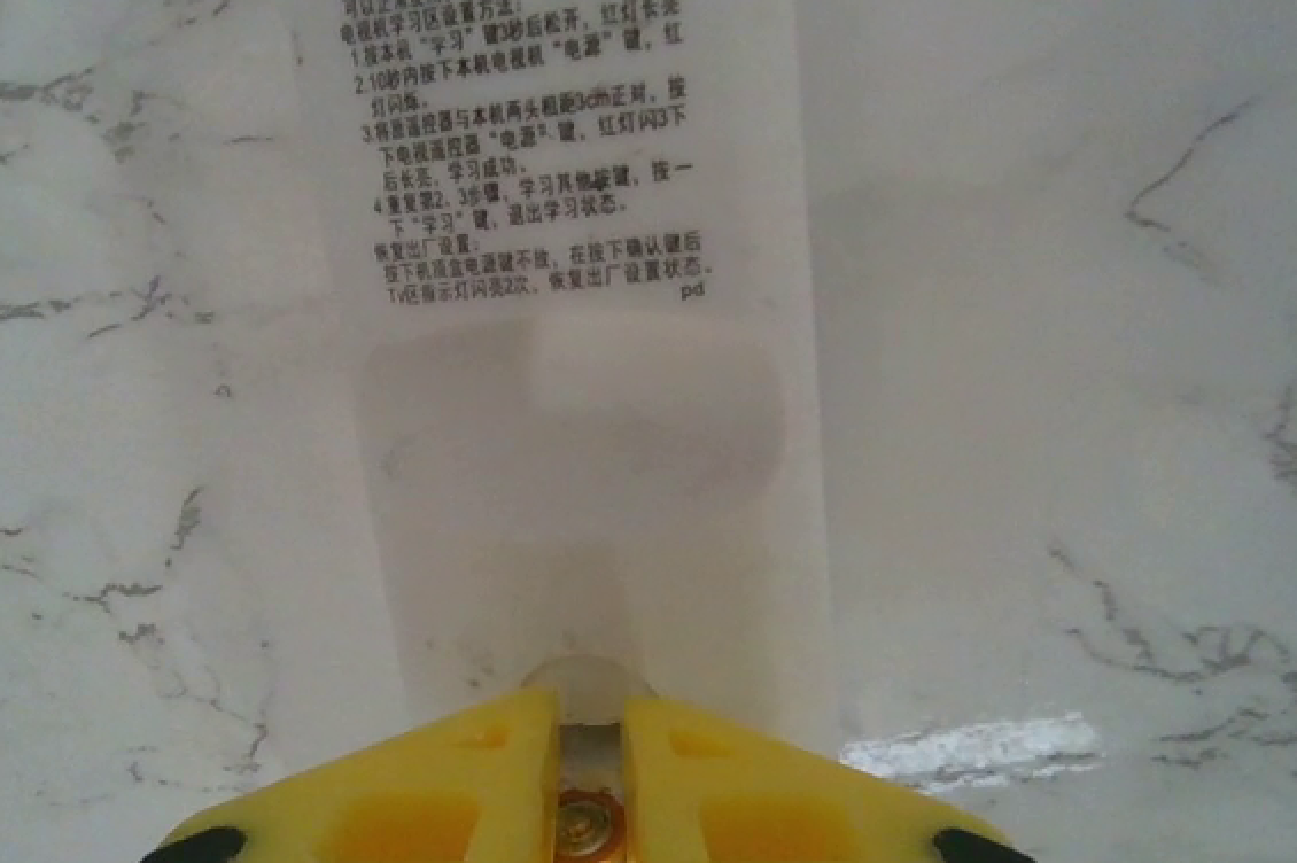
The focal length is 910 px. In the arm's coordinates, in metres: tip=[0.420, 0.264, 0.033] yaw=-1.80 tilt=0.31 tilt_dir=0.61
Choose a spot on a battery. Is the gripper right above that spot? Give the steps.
Battery: pixel (588, 838)
Spot straight below the gripper: (601, 718)
Offset right in the image ≈ 0.000 m
Offset up in the image ≈ -0.009 m
Image right, in the arm's axes = (cos(yaw), sin(yaw)) = (cos(-1.80), sin(-1.80)) = (-0.227, -0.974)
Image up, in the arm's axes = (-sin(yaw), cos(yaw)) = (0.974, -0.227)
Move = offset right · image right + offset up · image up = 0.000 · (-0.227, -0.974) + (-0.009) · (0.974, -0.227) = (-0.009, 0.002) m
New position = tip + move = (0.420, 0.264) + (-0.009, 0.002) = (0.411, 0.266) m
Distance to move = √((-0.009)² + 0.002²) = 0.009 m
Lined up (within 0.02 m)? 0.009 < 0.02, so yes
